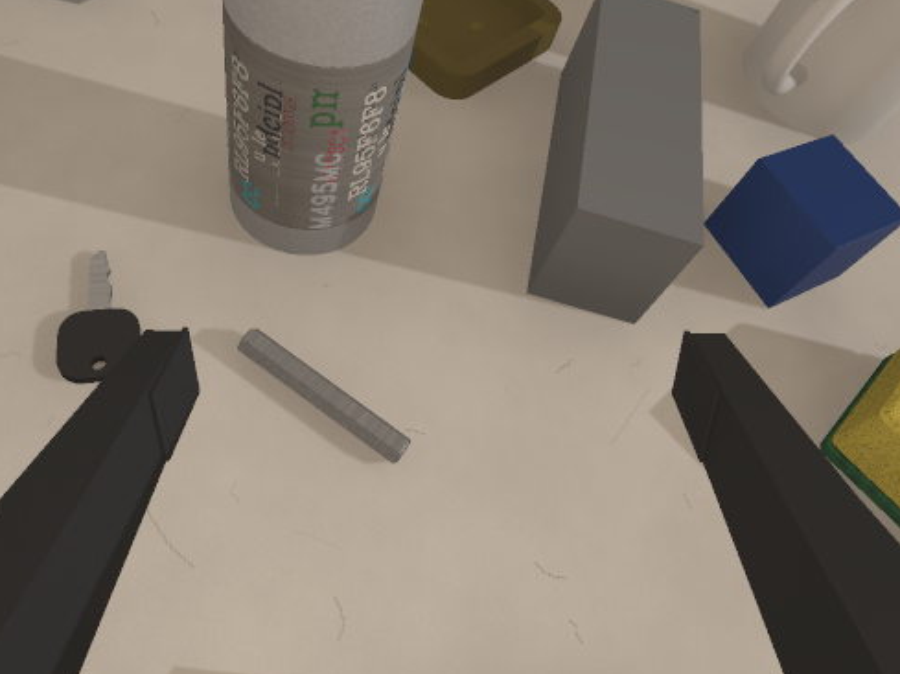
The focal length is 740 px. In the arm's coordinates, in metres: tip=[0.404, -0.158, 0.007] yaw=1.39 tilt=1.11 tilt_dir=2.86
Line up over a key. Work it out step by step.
Key: at (94, 330)
Where the gripper would land if lowered straight down: (359, 527)
Gap right in the image ≈ -0.080 m
Gap up in the image ≈ 0.050 m
Image right, in the arm's axes = (cos(yaw), sin(yaw)) = (cos(1.39), sin(1.39)) = (0.180, 0.984)
Image up, in the arm's axes = (-sin(yaw), cos(yaw)) = (-0.984, 0.180)
Move = gap right × image right + gap up × image up = -0.080 × (0.180, 0.984) + 0.050 × (-0.984, 0.180) = (-0.064, -0.070) m
Goal = tip + move = (0.404, -0.158) + (-0.064, -0.070) = (0.340, -0.228) m
Length of the move = √((-0.064)² + (-0.070)²) = 0.095 m
Already lined up (within 0.02 m)? 0.095 ≥ 0.02, so no
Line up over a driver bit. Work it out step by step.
Driver bit: at (324, 395)
Where the gripper would land if lowered straight down: (359, 527)
Gap right in the image ≈ -0.014 m
Gap up in the image ≈ 0.035 m
Image right, in the arm's axes = (cos(yaw), sin(yaw)) = (cos(1.39), sin(1.39)) = (0.180, 0.984)
Image up, in the arm's axes = (-sin(yaw), cos(yaw)) = (-0.984, 0.180)
Move = gap right × image right + gap up × image up = -0.014 × (0.180, 0.984) + 0.035 × (-0.984, 0.180) = (-0.037, -0.007) m
Goal = tip + move = (0.404, -0.158) + (-0.037, -0.007) = (0.367, -0.165) m
Length of the move = √((-0.037)² + (-0.007)²) = 0.038 m
Already lined up (within 0.02 m)? 0.038 ≥ 0.02, so no
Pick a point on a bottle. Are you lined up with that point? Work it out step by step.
Bottle: at (319, 21)
Where the gripper would land if lowered straight down: (359, 527)
Gap right in the image ≈ -0.027 m
Gap up in the image ≈ 0.087 m
Image right, in the arm's axes = (cos(yaw), sin(yaw)) = (cos(1.39), sin(1.39)) = (0.180, 0.984)
Image up, in the arm's axes = (-sin(yaw), cos(yaw)) = (-0.984, 0.180)
Move = gap right × image right + gap up × image up = -0.027 × (0.180, 0.984) + 0.087 × (-0.984, 0.180) = (-0.090, -0.011) m
Goal = tip + move = (0.404, -0.158) + (-0.090, -0.011) = (0.314, -0.169) m
Length of the move = √((-0.090)² + (-0.011)²) = 0.091 m
Lined up (within 0.02 m)? 0.091 ≥ 0.02, so no
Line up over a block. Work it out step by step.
Block: at (623, 159)
Where the gripper would land if lowered straight down: (359, 527)
Gap right in the image ≈ 0.070 m
Gap up in the image ≈ 0.104 m
Image right, in the arm's axes = (cos(yaw), sin(yaw)) = (cos(1.39), sin(1.39)) = (0.180, 0.984)
Image up, in the arm's axes = (-sin(yaw), cos(yaw)) = (-0.984, 0.180)
Move = gap right × image right + gap up × image up = 0.070 × (0.180, 0.984) + 0.104 × (-0.984, 0.180) = (-0.090, 0.088) m
Goal = tip + move = (0.404, -0.158) + (-0.090, 0.088) = (0.314, -0.070) m
Length of the move = √((-0.090)² + 0.088²) = 0.126 m
Already lined up (within 0.02 m)? 0.126 ≥ 0.02, so no
